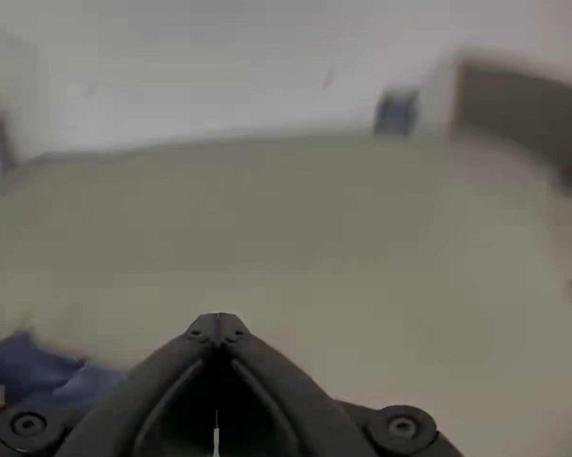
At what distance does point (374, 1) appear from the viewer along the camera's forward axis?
31.84 inches

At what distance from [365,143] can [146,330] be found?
1.075m

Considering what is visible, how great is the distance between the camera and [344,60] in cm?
92.7

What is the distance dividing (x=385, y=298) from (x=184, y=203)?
43.6cm

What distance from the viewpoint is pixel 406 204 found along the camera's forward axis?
1.965 feet

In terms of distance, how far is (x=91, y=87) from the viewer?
78.8 cm

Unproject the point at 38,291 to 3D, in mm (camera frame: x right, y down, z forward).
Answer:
(-342, 105, 269)

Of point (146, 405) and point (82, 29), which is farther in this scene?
point (82, 29)

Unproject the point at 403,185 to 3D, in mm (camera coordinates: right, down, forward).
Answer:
(319, -106, 693)

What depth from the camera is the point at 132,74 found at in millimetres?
806

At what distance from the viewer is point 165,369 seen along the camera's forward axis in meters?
0.065

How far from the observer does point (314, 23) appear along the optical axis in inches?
32.91

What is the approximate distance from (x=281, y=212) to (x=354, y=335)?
30.1 centimetres

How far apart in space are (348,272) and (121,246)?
1.207 ft

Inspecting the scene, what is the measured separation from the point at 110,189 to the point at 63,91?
0.668 m

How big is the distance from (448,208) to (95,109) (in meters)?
1.258

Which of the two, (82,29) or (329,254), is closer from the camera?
(329,254)

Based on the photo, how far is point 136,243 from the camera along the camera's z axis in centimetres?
40.9

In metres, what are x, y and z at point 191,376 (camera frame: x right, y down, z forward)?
(-0.024, 0.043, 0.066)

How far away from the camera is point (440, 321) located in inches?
12.70

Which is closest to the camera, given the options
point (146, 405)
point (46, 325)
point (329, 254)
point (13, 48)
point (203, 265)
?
point (146, 405)

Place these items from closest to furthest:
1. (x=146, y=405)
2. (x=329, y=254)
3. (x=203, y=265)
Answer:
(x=146, y=405) < (x=203, y=265) < (x=329, y=254)
